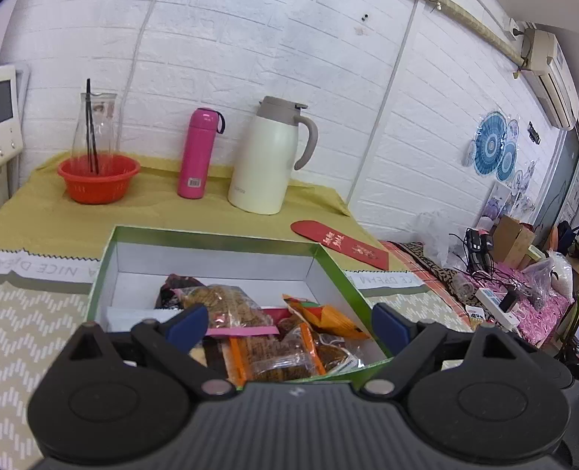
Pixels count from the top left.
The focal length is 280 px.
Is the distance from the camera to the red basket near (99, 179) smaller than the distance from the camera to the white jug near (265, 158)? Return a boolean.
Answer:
true
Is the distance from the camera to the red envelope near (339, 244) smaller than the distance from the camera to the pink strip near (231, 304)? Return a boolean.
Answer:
false
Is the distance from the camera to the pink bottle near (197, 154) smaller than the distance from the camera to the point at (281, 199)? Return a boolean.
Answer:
true
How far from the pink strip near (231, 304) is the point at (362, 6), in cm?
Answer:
78.3cm
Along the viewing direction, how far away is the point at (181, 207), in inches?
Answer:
21.3in
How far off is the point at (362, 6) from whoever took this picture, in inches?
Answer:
21.3in
